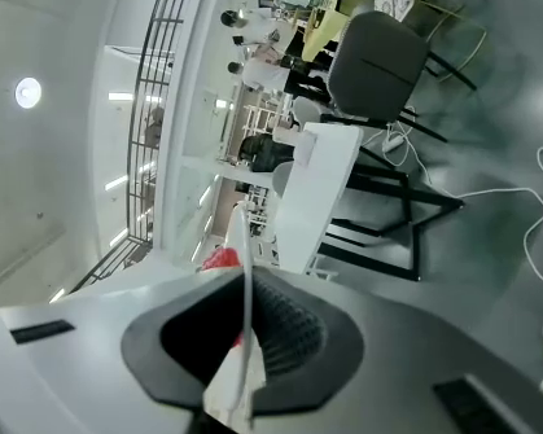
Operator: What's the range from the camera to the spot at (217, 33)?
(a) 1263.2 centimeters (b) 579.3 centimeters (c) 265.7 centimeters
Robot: (c)
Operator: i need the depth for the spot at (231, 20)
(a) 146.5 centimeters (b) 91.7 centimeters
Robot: (a)
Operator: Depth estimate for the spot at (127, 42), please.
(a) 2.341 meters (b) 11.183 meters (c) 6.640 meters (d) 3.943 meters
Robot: (a)
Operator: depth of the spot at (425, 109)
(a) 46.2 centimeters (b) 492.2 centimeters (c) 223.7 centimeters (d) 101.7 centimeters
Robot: (d)
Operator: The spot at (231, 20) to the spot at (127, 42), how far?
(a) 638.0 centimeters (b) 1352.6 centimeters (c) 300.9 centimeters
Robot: (c)
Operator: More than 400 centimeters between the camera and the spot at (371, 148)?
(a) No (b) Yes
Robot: (a)
